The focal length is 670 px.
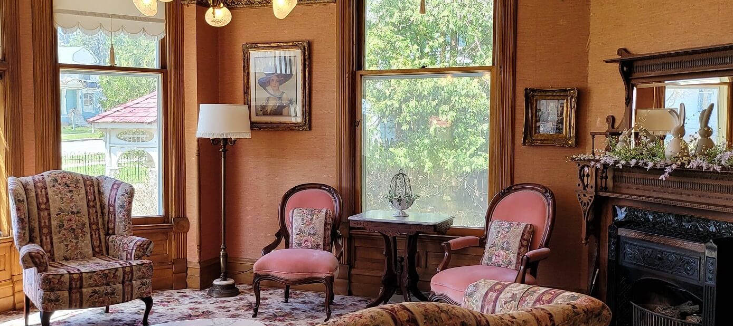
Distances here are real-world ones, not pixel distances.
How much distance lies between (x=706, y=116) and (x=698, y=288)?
0.98 m

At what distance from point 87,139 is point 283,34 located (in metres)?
1.87

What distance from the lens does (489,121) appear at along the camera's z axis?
5.32 m

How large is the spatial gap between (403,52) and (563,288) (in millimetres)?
2279

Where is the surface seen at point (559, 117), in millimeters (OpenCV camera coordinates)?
(1437, -339, 5051)

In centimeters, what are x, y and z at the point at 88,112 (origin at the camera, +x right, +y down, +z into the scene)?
(-230, -42, 542)

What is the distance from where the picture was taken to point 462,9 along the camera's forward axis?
17.8ft

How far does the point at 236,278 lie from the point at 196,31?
2.23 meters

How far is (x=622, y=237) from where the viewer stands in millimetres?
4308

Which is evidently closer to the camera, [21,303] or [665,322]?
[665,322]

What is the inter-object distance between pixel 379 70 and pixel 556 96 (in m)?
1.44

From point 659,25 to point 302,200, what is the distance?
9.65 feet

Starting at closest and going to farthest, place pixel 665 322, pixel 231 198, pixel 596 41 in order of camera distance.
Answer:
pixel 665 322
pixel 596 41
pixel 231 198

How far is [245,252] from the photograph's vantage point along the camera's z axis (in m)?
6.03

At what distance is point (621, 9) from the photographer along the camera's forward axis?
471cm

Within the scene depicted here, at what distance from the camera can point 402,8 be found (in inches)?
221

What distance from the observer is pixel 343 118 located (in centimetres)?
562

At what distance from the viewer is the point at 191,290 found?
5.76m

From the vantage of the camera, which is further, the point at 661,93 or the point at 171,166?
the point at 171,166

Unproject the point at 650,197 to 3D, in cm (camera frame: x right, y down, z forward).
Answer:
(171, 21, 410)

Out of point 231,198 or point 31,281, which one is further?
point 231,198

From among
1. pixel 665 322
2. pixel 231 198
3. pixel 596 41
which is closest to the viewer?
pixel 665 322

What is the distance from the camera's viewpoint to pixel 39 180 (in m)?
4.73
